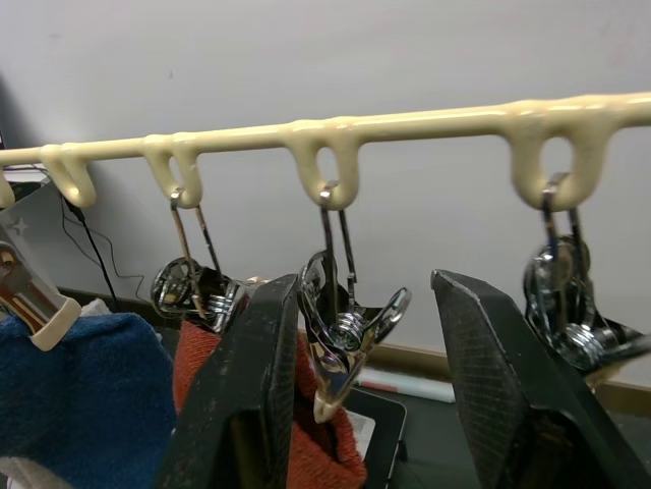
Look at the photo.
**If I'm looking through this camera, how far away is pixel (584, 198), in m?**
Maybe 0.100 m.

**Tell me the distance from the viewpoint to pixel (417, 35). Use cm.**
Depth: 55.6 cm.

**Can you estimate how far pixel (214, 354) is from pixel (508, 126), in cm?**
Estimated: 8.4 cm.

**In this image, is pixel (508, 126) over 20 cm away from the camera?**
No.

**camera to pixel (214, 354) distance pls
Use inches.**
I'd say 2.7 in.

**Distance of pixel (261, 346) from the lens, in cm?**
It's roughly 6.9 cm from the lens.

